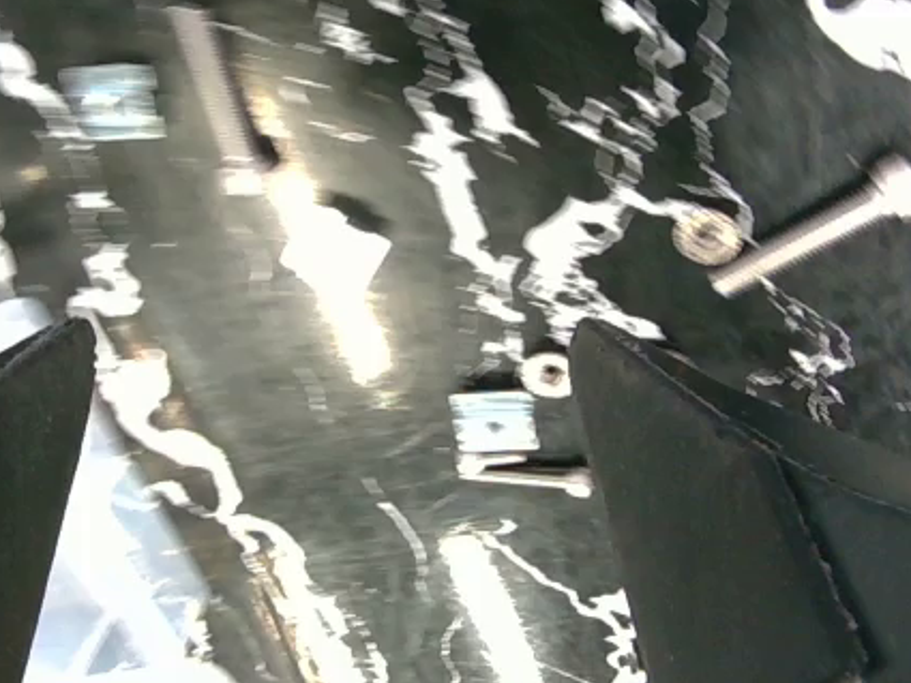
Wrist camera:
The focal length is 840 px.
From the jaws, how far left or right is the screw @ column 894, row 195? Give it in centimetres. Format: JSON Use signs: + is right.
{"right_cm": 12.5}

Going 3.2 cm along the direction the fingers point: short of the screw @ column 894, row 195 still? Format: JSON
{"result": true}

